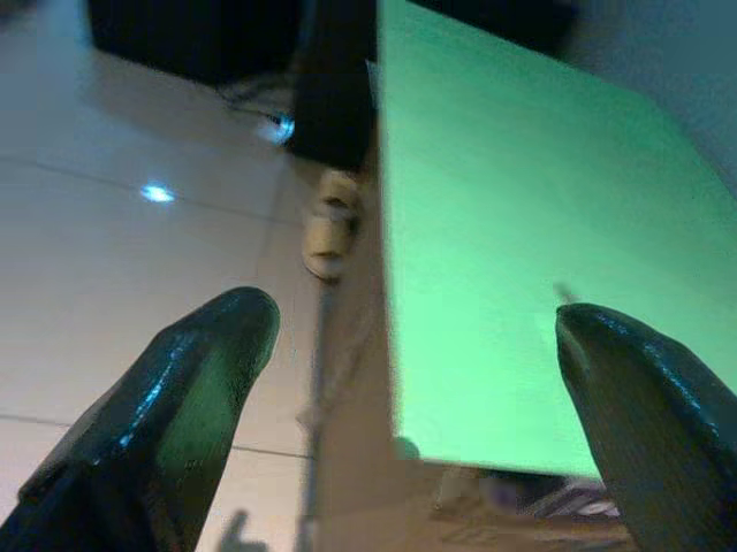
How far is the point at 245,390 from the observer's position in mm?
91

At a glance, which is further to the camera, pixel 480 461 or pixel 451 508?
pixel 451 508

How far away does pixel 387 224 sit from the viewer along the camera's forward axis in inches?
13.23

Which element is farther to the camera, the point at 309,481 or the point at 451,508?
the point at 309,481

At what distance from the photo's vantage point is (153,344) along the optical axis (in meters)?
0.074

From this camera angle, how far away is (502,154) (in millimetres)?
457

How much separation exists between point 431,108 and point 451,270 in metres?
0.222

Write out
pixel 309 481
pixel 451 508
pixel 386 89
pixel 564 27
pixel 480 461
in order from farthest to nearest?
pixel 564 27
pixel 309 481
pixel 386 89
pixel 451 508
pixel 480 461

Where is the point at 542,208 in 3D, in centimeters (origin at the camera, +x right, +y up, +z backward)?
(15.3, 6.1, -41.6)

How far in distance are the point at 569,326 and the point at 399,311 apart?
0.625 ft

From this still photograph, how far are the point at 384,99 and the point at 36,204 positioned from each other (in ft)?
2.708

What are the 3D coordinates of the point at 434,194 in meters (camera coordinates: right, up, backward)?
(0.051, 0.066, -0.377)

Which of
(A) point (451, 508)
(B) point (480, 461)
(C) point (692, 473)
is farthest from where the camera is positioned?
(A) point (451, 508)

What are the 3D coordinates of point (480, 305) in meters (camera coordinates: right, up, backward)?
(0.073, -0.019, -0.310)

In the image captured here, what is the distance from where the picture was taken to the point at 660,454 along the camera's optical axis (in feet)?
0.222

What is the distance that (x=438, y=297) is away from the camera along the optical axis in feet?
0.994

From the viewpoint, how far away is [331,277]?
0.994 m

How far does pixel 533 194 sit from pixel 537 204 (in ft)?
0.042

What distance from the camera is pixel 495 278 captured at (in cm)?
33.2

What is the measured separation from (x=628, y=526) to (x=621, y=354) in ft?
0.089

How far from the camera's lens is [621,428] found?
0.252 feet

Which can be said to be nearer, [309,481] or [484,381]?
[484,381]
